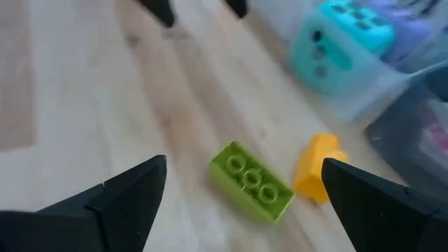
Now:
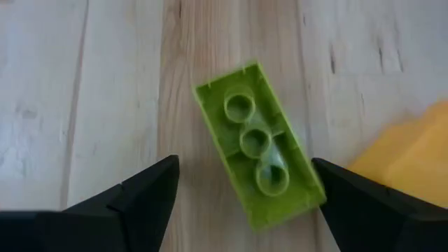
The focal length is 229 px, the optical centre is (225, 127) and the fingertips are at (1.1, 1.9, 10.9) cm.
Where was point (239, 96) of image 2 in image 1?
[232, 159]
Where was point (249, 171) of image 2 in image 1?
[253, 195]
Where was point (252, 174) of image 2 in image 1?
[255, 196]
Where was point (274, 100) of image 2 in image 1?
[249, 156]
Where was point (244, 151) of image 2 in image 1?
[246, 186]
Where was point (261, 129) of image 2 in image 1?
[250, 172]
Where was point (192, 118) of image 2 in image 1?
[202, 185]
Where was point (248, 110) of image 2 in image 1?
[239, 165]
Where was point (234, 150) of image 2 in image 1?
[243, 187]
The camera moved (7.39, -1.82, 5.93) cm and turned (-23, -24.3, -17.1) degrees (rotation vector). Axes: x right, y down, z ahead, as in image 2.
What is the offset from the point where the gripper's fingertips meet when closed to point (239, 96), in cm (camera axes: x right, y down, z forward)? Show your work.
In image 1: (232, 159)
Lens distortion: small
Without the rotation = (232, 159) rotated by (23, 24.3, 17.1) degrees = (342, 81)
Parallax in x = 342 - 239 = 103 px
Pixels from centre = 342 - 225 = 117 px
Depth = (focal length * move right - pixels from centre * move ahead) / parallax = (229 * 7.39 - 117 * 5.93) / 103 = (1692.31 - 693.81) / 103 = 998.5 / 103 = 9.7 cm
Right of the camera = (x - centre x) * depth / focal length = (239 - 225) * 9.7 / 229 = 0.6 cm
Down from the camera = (y - centre y) * depth / focal length = (96 - 127) * 9.7 / 229 = -1.3 cm
From the fingertips = (right, down, depth) - fingertips = (0.6, -1.3, 9.7) - (1.1, 1.9, 10.9) = (-0.5, -3.2, -1.2) cm
Would closing now pinch that exact spot? no
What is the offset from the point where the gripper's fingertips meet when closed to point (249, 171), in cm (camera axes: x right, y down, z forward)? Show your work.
In image 1: (253, 195)
Lens distortion: small
Without the rotation = (253, 195) rotated by (23, 24.3, 17.1) degrees = (349, 125)
Parallax in x = 349 - 249 = 100 px
Pixels from centre = 349 - 225 = 124 px
Depth = (focal length * move right - pixels from centre * move ahead) / parallax = (229 * 7.39 - 124 * 5.93) / 100 = (1692.31 - 735.32) / 100 = 956.99 / 100 = 9.6 cm
Right of the camera = (x - centre x) * depth / focal length = (249 - 225) * 9.6 / 229 = 1.0 cm
Down from the camera = (y - centre y) * depth / focal length = (171 - 127) * 9.6 / 229 = 1.8 cm
From the fingertips = (right, down, depth) - fingertips = (1.0, 1.8, 9.6) - (1.1, 1.9, 10.9) = (-0.1, -0.1, -1.3) cm
Would closing now pinch that exact spot? yes
